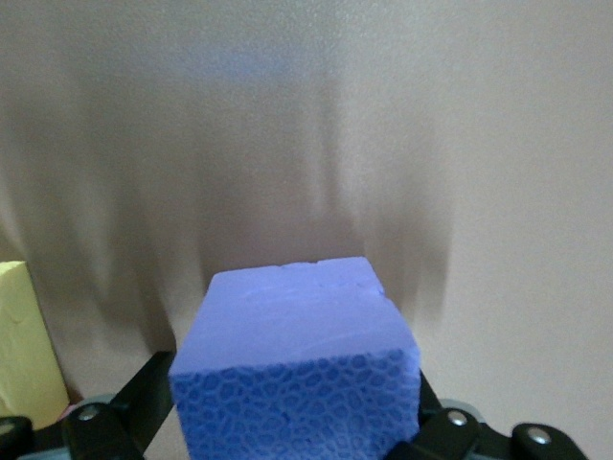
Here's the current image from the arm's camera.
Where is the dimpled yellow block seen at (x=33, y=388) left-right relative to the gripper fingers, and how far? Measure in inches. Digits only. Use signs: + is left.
3.5

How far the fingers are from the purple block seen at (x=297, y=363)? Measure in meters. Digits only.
0.085

